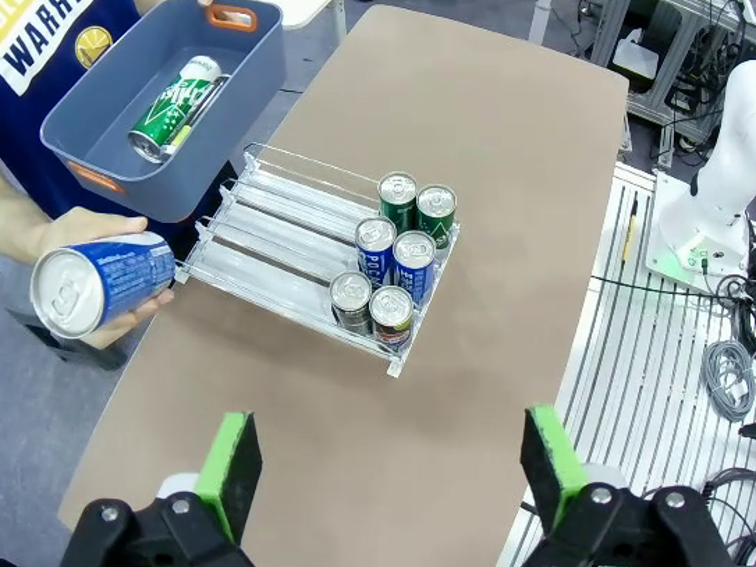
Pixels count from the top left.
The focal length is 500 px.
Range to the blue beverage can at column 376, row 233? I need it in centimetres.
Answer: roughly 61.3 centimetres
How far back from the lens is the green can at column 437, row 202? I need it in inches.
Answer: roughly 24.8 inches
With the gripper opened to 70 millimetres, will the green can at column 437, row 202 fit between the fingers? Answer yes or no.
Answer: yes
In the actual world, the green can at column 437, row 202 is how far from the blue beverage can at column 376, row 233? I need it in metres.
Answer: roughly 0.089 metres
